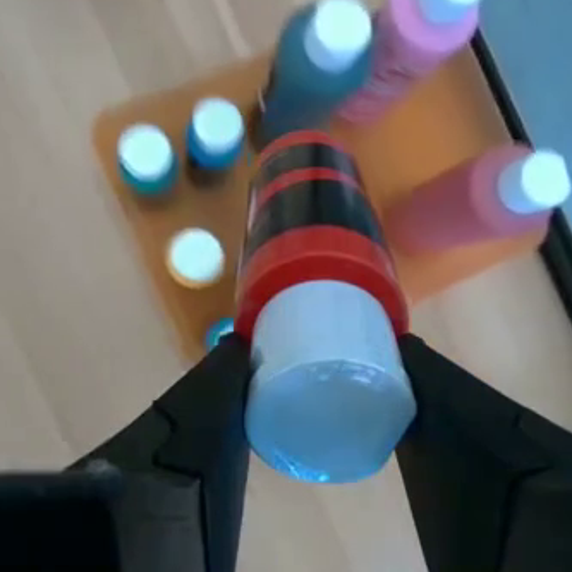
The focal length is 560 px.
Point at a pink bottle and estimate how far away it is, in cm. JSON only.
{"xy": [490, 200], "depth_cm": 28.7}
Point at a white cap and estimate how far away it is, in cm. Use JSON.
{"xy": [337, 31], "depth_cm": 25.3}
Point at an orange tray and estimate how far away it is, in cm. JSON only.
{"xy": [444, 124], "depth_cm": 43.5}
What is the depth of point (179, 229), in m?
0.40
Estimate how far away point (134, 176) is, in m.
0.31
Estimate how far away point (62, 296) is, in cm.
38.3
